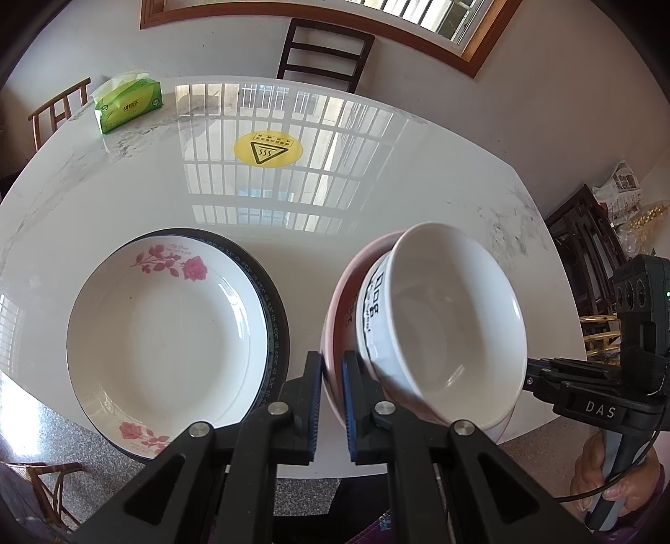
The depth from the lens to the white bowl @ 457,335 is 16.4 cm.
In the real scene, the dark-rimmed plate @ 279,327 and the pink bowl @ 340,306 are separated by 7.5 cm, point to point.
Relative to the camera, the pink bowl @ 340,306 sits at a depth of 12.8 cm.
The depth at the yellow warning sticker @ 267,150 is 31.6 cm.
